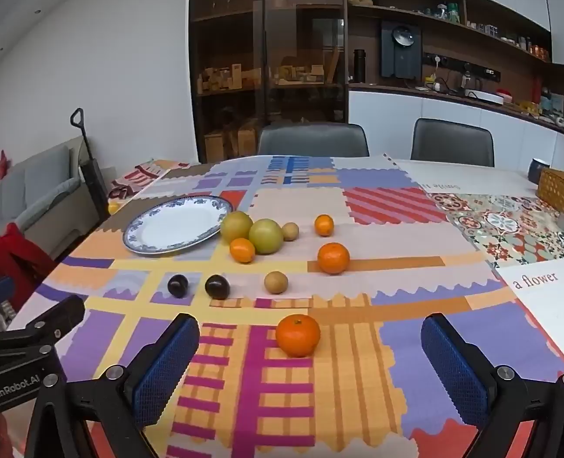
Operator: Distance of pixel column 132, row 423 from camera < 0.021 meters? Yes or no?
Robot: No.
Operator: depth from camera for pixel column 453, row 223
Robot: 41.8 centimeters.
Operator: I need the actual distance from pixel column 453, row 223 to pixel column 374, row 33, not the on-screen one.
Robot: 152.9 centimeters.
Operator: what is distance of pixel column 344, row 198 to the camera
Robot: 53.5 centimeters.
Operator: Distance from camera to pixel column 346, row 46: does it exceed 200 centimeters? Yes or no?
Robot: No.
